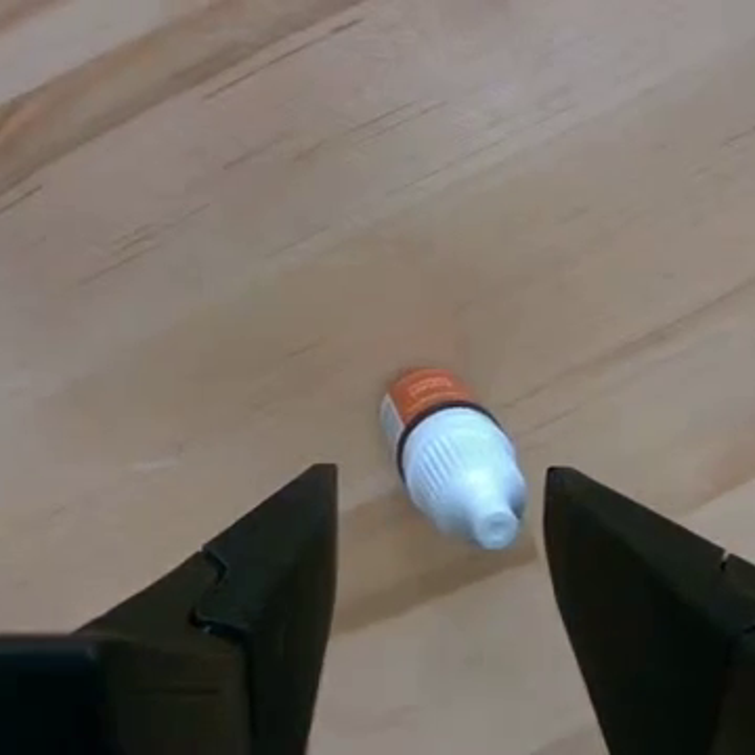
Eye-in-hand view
Q1. how far to the small bottle located at (449, 441) from gripper tips in each direction
Answer in centimetres.
A1. left: 0.1 centimetres, up: 1.3 centimetres, back: 0.6 centimetres

